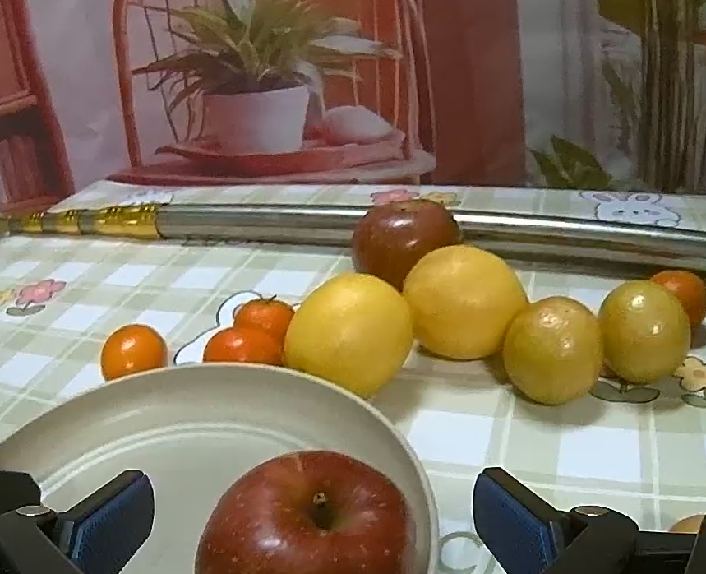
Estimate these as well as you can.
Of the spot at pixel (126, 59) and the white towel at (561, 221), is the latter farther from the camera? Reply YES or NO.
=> not in view
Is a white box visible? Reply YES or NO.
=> NO
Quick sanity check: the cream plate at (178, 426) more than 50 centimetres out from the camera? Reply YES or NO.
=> NO
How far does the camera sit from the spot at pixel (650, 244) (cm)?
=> 35.1 centimetres
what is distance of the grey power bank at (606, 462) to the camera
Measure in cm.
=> no grey power bank visible
